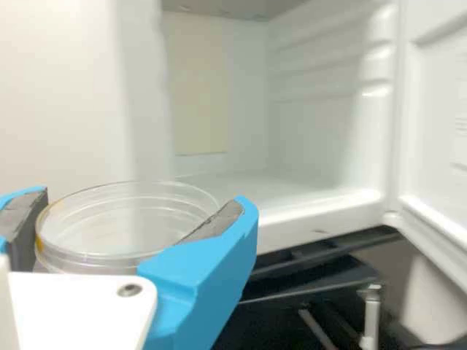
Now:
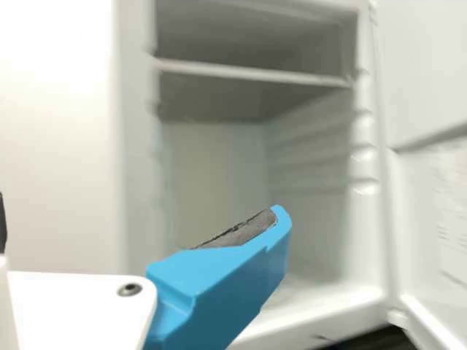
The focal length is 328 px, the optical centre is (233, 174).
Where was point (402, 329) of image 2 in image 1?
[396, 228]
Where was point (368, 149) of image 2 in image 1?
[384, 46]
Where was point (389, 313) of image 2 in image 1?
[384, 214]
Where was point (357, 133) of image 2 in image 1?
[374, 29]
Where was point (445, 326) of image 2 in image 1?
[444, 222]
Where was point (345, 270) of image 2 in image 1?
[343, 175]
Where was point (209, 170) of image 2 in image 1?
[206, 73]
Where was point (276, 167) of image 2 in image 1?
[277, 72]
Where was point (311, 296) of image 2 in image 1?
[310, 197]
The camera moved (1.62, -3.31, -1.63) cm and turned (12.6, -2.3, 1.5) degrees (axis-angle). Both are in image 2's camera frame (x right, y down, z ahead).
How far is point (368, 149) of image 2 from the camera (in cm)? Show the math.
In image 1: (384, 46)
Lens distortion: small
With the camera's turn undone = (384, 46) rotated by (-12.6, 2.3, -1.5) degrees = (388, 118)
Disparity in y = 118 − 149 = -31 px
Pixels from centre = 118 − 174 = -56 px
Depth = (focal length × move down − pixels from centre × move ahead) / disparity = (328 × (-3.31) − (-56) × (-1.63)) / (-31) = (-1085.68 − 91.28) / (-31) = -1176.96 / (-31) = 38.0 cm
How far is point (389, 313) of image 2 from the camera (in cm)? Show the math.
In image 1: (384, 214)
Lens distortion: small
With the camera's turn undone = (384, 214) rotated by (-12.6, 2.3, -1.5) degrees = (411, 288)
Disparity in y = 288 − 313 = -25 px
Pixels from centre = 288 − 174 = 114 px
Depth = (focal length × move down − pixels from centre × move ahead) / disparity = (328 × (-3.31) − 114 × (-1.63)) / (-25) = (-1085.68 − (-185.82)) / (-25) = -899.86 / (-25) = 36.0 cm
